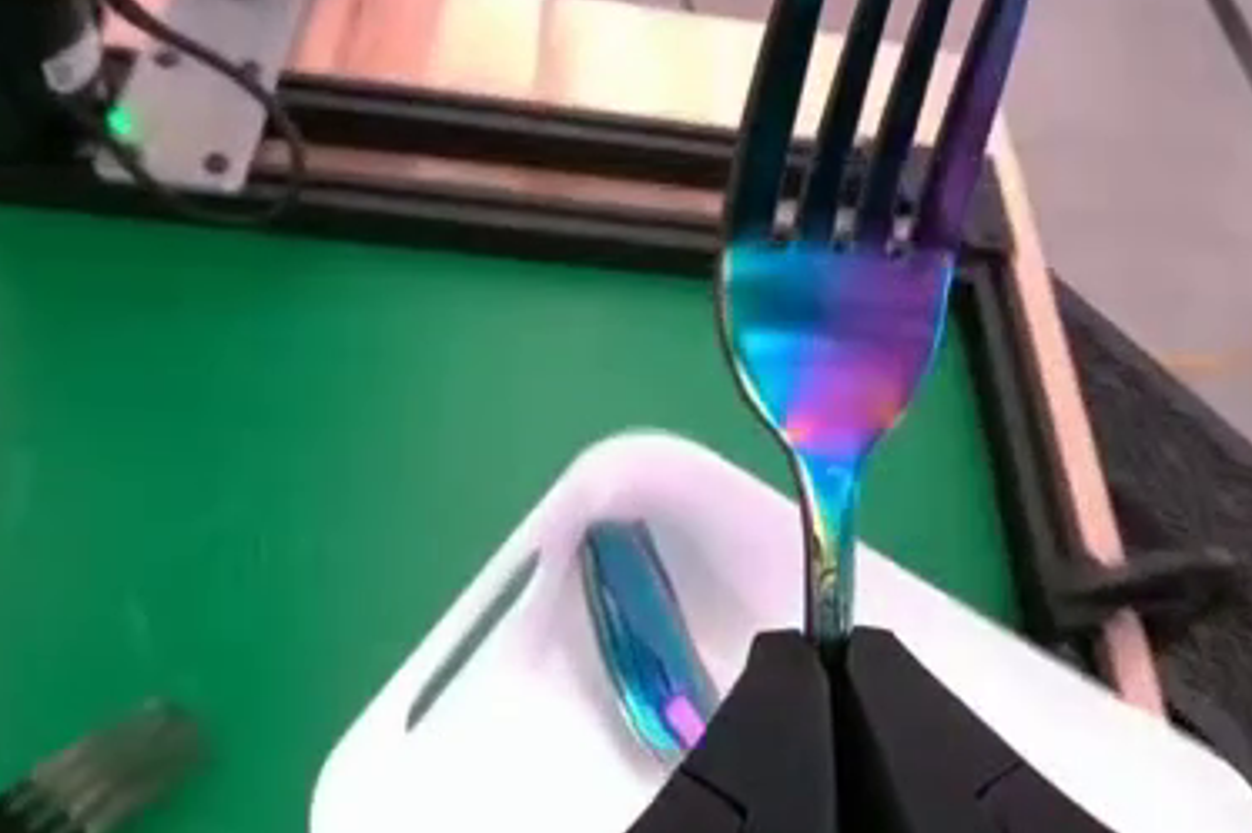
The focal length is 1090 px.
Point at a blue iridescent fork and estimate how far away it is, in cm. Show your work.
Position in the image: (831, 289)
Opposite edges: (724, 212), (954, 273)
Apparent size = √((954 − 724)² + (273 − 212)²) = 238 px
Actual size ≈ 2.6 cm
Distance = focal length × actual size ÷ apparent size = 1090 × 2.6 ÷ 238 = 11.9 cm
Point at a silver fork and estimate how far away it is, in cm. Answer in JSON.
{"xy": [88, 784], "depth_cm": 28.0}
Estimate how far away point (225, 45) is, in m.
0.415
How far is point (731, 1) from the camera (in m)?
2.007
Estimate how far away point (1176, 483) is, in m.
0.791
